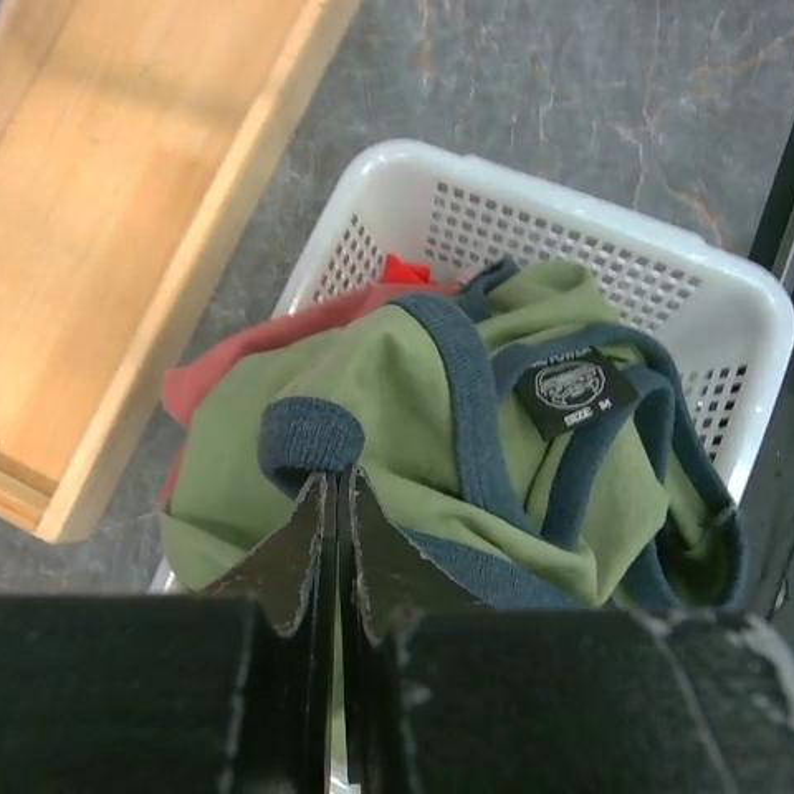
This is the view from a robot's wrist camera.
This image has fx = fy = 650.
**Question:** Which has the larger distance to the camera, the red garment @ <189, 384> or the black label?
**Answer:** The red garment, by depth.

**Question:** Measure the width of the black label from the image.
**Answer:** About 1.5 inches across.

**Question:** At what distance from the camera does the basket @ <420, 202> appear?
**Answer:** Roughly 16.2 inches.

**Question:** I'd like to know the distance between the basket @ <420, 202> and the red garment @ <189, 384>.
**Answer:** Best guess: 7.7 inches.

